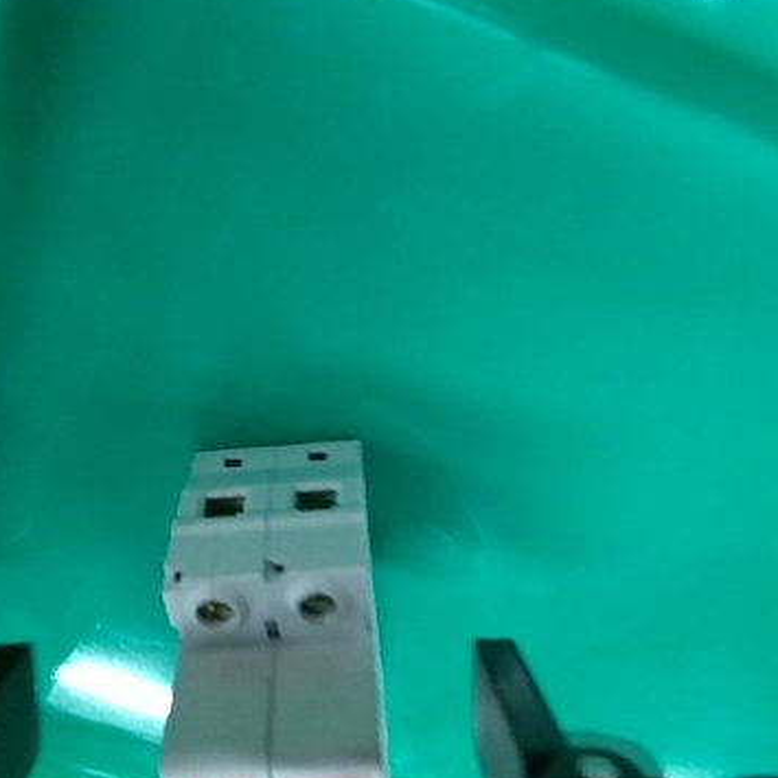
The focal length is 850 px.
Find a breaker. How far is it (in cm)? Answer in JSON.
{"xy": [266, 706], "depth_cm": 13.4}
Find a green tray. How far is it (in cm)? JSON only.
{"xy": [481, 264], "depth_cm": 15.9}
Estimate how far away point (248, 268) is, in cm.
16.1
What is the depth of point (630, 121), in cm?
14.6
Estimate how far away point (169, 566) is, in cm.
14.7
